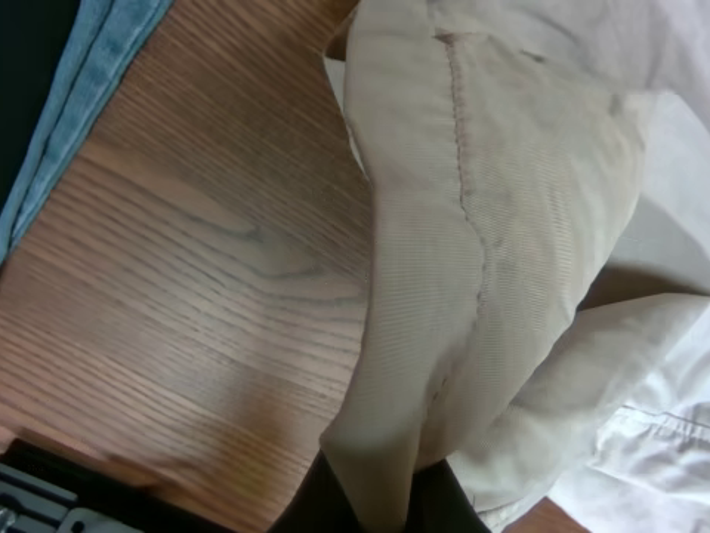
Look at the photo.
Operator: Need to know the nearer one: point (x=154, y=36) or point (x=292, y=391).
Robot: point (x=154, y=36)
Operator: Measure the straight-line distance from point (x=357, y=311) to point (x=626, y=285). [m]
Robot: 0.144
Operator: What is the direct line distance between point (x=691, y=320) and point (x=154, y=36)? [m]
Robot: 0.289
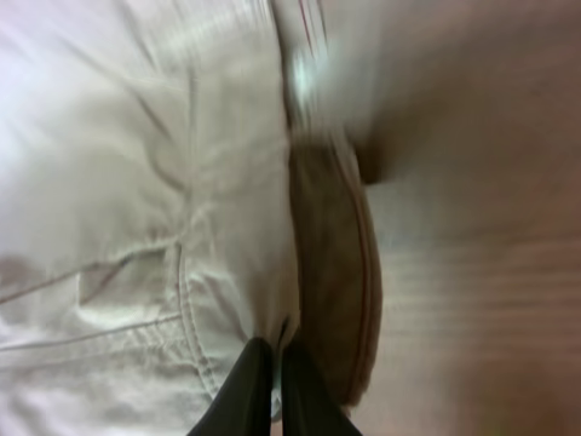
Operator: Need to know the nearer one: point (x=575, y=345) or point (x=571, y=50).
Robot: point (x=571, y=50)
Operator: Measure the straight-line distance from point (x=450, y=76) to point (x=460, y=199). [m]
Robot: 0.057
Operator: What is the direct line distance between point (x=575, y=345) and point (x=349, y=108)? [m]
Robot: 0.170
